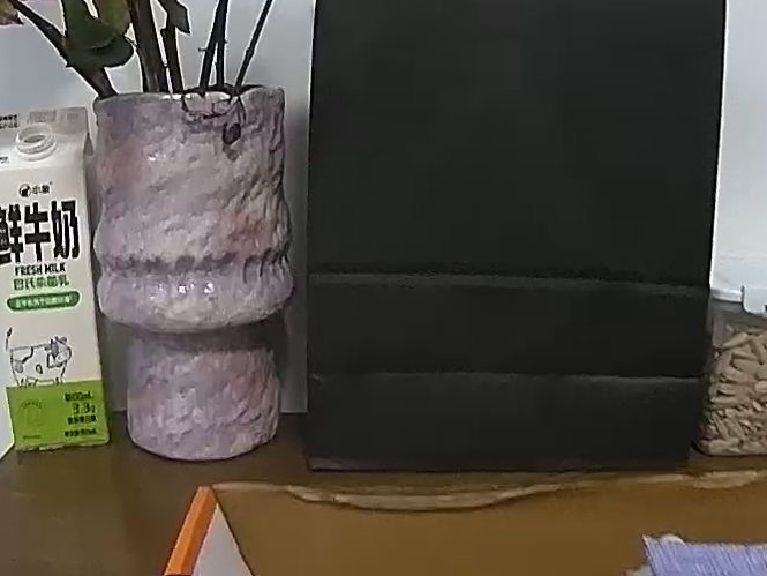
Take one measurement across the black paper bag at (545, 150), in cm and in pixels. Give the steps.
True size ~ 24.8 cm
Edges: (310, 141), (716, 157)
Apparent size = sqrt((716 - 310)**2 + (157 - 141)**2) = 406 px
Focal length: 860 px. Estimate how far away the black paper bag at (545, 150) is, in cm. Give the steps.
Depth = focal length * true size / apparent size = 860 * 24.8 / 406 = 52.5 cm
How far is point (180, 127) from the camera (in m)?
0.47
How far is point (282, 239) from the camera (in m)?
0.54
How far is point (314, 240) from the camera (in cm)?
51.6
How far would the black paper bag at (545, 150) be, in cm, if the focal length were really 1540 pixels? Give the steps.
Depth = focal length * true size / apparent size = 1540 * 24.8 / 406 = 94.1 cm
